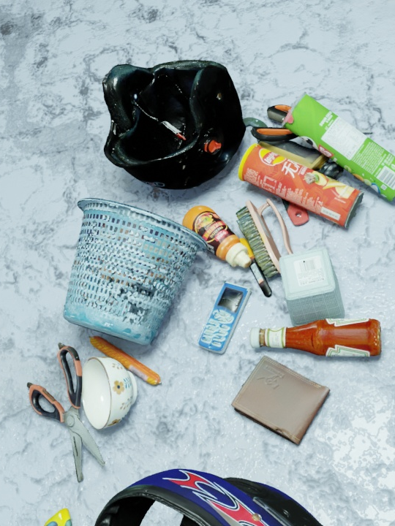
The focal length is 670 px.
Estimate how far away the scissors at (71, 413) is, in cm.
108.5
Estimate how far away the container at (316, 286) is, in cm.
107.1
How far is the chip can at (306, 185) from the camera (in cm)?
117.0
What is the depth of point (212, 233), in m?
1.141
